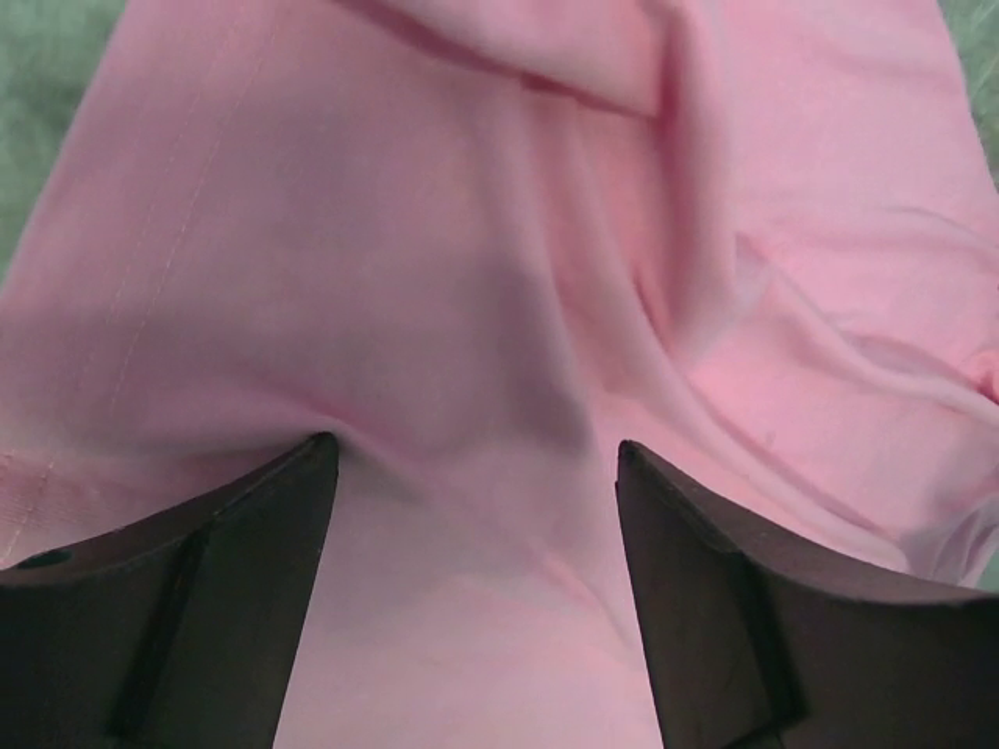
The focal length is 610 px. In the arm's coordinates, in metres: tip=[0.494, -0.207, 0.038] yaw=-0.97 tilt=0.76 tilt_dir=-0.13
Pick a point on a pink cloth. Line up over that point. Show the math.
Pink cloth: pixel (487, 241)
Spot straight below the gripper: (444, 428)
Error right in the picture ≈ 0.012 m
Error up in the picture ≈ 0.049 m
Picture right, in the arm's axes = (cos(yaw), sin(yaw)) = (cos(-0.97), sin(-0.97)) = (0.565, -0.825)
Picture up, in the arm's axes = (-sin(yaw), cos(yaw)) = (0.825, 0.565)
Move = error right × picture right + error up × picture up = 0.012 × (0.565, -0.825) + 0.049 × (0.825, 0.565) = (0.047, 0.018) m
Target = tip + move = (0.494, -0.207) + (0.047, 0.018) = (0.541, -0.189) m
Length of the move = √(0.047² + 0.018²) = 0.050 m
Lined up already (within 0.02 m)? 0.050 ≥ 0.02, so no
